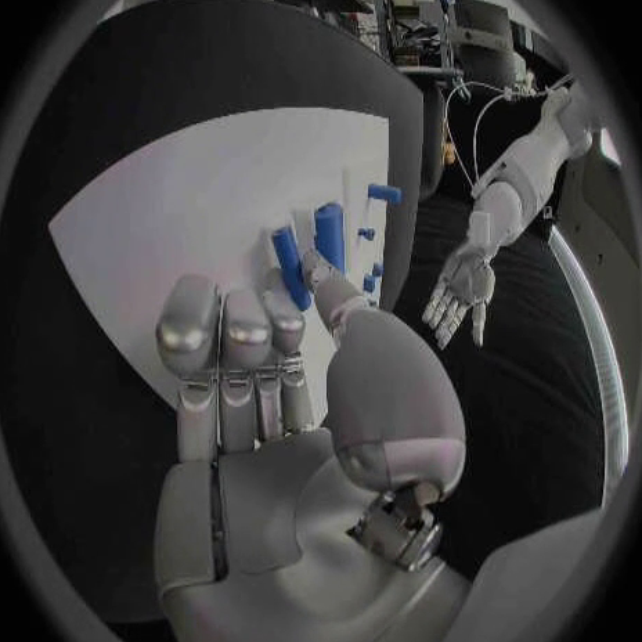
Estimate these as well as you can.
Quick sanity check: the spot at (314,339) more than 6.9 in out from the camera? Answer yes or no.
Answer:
Yes.
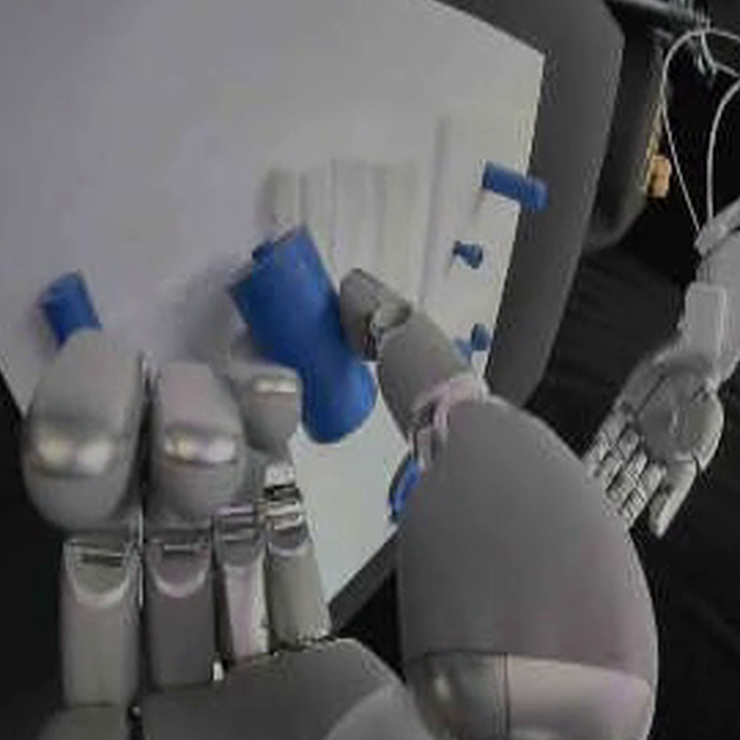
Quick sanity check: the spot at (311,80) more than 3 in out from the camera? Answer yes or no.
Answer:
Yes.
